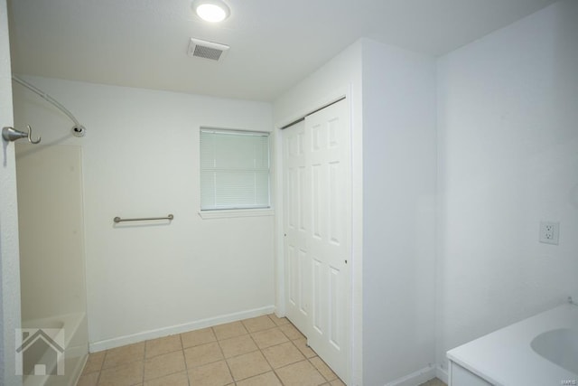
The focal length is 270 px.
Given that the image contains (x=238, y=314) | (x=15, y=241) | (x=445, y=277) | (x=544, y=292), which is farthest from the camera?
(x=238, y=314)

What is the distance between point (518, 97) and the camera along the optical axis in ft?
5.07

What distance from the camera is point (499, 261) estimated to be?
1.64 meters

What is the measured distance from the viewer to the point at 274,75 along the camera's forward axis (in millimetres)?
2238

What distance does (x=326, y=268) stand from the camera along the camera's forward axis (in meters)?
2.13

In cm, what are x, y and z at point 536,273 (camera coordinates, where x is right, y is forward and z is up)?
(136, 148, -44)

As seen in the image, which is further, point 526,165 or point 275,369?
point 275,369

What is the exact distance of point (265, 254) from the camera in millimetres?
3020

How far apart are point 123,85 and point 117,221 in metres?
1.21

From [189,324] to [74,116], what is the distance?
216cm

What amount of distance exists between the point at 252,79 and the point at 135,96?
1.10m

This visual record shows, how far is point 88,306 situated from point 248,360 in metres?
1.46

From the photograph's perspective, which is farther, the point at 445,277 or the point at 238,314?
the point at 238,314

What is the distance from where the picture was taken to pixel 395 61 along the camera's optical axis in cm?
178

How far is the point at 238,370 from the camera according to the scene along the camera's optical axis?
2.08 metres

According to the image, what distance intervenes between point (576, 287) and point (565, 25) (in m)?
1.32

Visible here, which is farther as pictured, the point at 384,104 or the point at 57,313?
the point at 57,313

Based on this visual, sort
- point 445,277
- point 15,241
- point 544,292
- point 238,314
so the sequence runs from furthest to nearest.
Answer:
point 238,314
point 445,277
point 544,292
point 15,241

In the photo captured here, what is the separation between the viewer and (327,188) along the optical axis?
6.84 feet

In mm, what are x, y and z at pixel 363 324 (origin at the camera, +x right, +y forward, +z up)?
(474, 1706, -832)

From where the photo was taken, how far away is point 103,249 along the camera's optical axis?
237 cm

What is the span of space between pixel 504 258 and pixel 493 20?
138 cm

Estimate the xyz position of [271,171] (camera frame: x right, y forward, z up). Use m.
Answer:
(-0.20, 3.08, 0.25)
